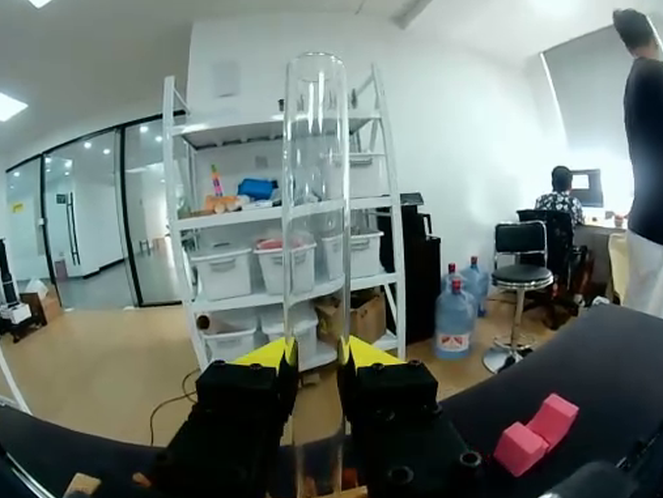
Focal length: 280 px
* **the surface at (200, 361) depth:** 128.9 centimetres
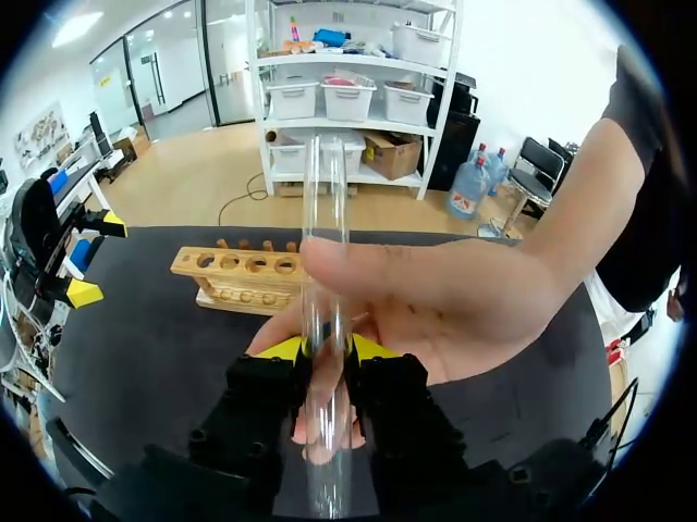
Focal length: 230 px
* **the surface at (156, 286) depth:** 28.5 centimetres
